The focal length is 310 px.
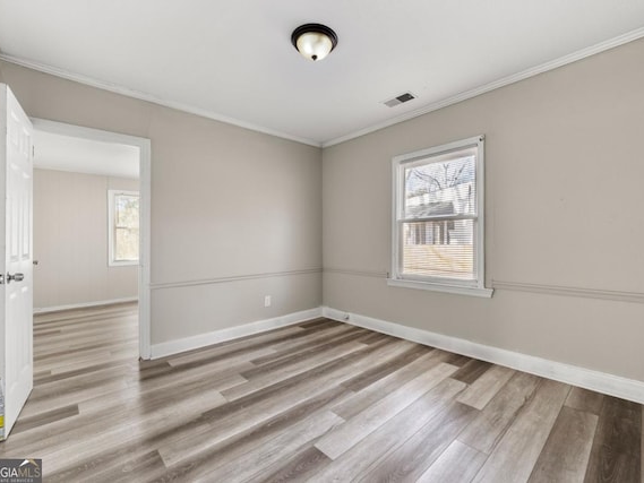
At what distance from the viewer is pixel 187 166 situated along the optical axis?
3.39 metres

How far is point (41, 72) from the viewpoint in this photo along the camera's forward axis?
8.64 ft

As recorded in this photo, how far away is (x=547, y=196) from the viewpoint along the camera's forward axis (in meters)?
2.53

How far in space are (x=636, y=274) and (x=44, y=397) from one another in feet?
14.4

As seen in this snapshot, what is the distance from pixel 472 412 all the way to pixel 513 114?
8.08 ft

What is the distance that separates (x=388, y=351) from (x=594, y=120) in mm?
2634

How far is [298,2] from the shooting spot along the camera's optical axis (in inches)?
74.6

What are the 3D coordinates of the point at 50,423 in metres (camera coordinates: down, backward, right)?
(1.16, -2.05, -1.73)

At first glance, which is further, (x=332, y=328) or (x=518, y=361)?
(x=332, y=328)

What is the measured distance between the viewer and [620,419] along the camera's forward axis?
1.94 metres

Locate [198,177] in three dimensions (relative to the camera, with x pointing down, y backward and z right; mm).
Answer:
(-709, -3475, -1349)

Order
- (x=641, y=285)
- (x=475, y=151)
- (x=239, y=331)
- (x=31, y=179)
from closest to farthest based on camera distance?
(x=641, y=285) → (x=31, y=179) → (x=475, y=151) → (x=239, y=331)

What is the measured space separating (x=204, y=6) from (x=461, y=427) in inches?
120

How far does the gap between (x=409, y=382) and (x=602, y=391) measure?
1.40m

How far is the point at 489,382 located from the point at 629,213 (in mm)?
1615

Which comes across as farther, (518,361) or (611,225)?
(518,361)

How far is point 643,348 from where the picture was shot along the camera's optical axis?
2129 millimetres

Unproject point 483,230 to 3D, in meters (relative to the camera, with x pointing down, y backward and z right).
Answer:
(-0.11, -2.90, 1.53)

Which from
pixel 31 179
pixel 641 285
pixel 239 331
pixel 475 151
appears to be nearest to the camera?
pixel 641 285

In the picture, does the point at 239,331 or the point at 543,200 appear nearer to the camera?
the point at 543,200

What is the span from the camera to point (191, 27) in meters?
2.14

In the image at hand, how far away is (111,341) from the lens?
3.79m

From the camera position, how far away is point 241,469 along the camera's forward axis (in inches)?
63.3
